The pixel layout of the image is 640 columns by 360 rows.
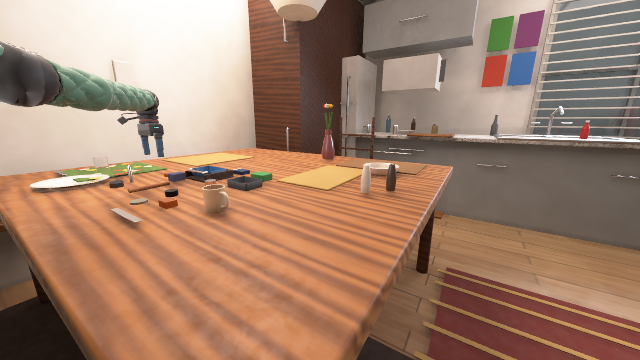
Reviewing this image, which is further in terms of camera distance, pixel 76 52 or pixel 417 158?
pixel 417 158

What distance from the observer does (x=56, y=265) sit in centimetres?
49.4

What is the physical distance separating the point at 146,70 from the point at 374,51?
8.418 feet

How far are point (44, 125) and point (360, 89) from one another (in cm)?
292.8

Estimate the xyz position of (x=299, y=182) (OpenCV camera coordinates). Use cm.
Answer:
(-9.8, 1.2, 113.8)

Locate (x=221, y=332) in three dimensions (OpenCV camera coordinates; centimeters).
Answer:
(-14.0, 21.7, 34.0)

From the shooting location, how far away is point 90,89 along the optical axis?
581 millimetres

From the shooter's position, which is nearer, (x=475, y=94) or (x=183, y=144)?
(x=183, y=144)

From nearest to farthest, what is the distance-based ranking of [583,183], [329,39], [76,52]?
1. [76,52]
2. [583,183]
3. [329,39]

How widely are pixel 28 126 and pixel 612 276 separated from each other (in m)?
4.061

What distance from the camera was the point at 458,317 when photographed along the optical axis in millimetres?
1291

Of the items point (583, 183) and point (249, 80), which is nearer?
point (583, 183)

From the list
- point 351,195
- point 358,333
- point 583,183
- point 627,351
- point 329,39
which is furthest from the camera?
point 329,39

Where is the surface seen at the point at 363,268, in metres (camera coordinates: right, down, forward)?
(0.089, 0.182, 0.490)

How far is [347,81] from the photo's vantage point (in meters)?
3.013

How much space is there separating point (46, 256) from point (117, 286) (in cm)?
25.5

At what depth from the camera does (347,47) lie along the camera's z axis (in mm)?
3148

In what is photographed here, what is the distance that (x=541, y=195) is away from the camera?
7.576 ft

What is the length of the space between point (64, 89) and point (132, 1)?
202.2 cm

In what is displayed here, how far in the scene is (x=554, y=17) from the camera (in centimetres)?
268.2

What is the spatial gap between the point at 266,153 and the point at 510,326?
6.728ft

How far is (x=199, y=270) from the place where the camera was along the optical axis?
48.1 cm

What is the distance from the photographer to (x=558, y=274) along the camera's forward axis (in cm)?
170.8
